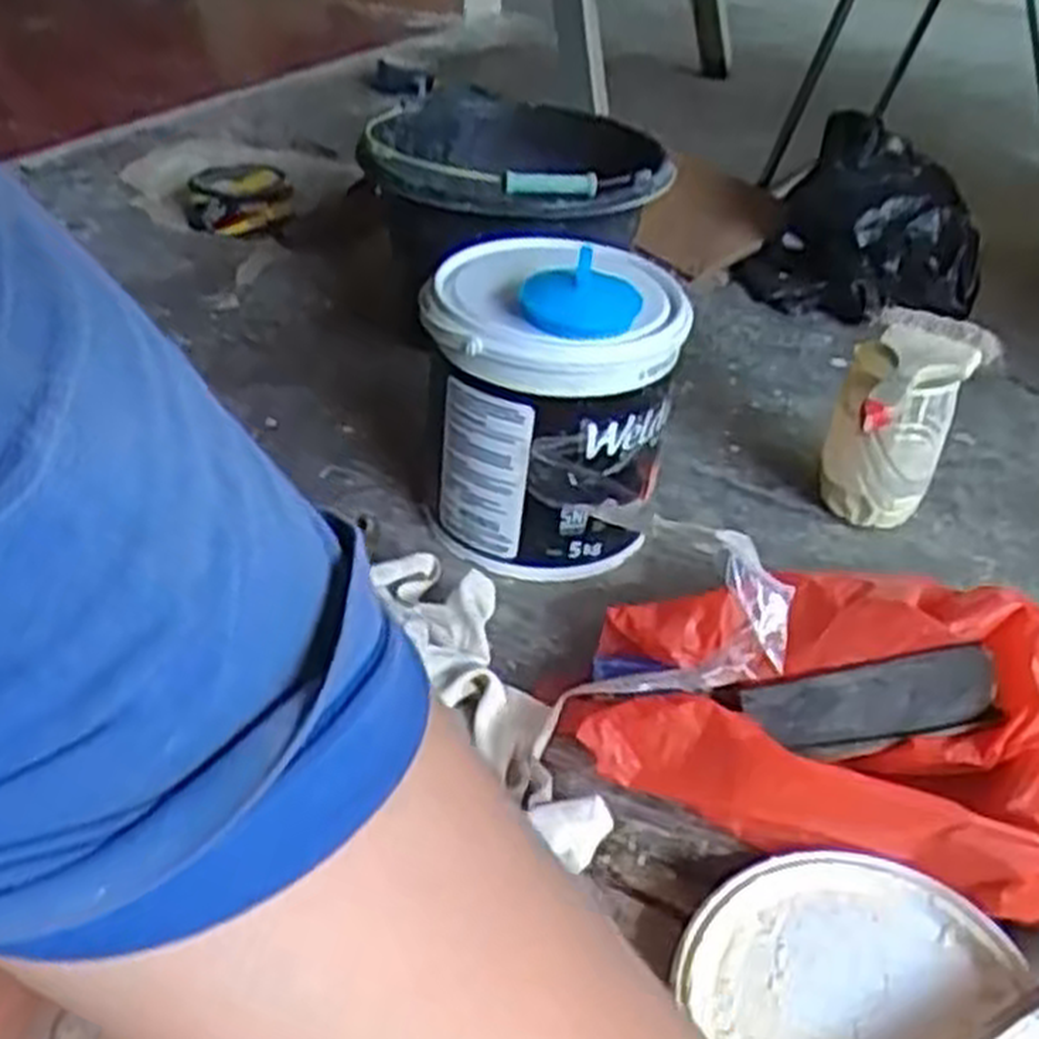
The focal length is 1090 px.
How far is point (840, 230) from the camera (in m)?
1.067
